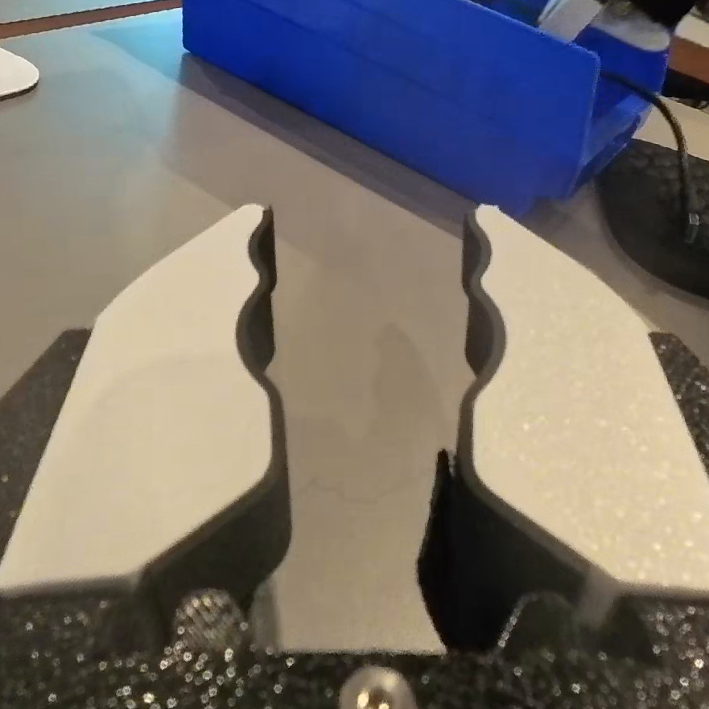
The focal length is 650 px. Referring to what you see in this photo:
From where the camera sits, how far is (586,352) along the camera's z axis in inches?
3.55

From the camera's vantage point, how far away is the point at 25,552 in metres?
0.07

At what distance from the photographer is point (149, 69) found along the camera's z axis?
389 millimetres

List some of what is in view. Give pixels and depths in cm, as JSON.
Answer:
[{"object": "blue plastic bin", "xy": [384, 55], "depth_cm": 33.7}]

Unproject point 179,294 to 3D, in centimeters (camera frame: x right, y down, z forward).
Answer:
(-2.7, -1.0, 10.1)

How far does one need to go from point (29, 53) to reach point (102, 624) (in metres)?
0.40

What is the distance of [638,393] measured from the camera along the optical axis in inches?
3.32

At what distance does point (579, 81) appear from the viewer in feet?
0.94

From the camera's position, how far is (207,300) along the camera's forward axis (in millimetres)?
99

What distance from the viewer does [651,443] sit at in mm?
78

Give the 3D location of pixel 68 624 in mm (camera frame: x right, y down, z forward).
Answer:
(-26, 24, 64)

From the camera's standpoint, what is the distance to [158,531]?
70mm
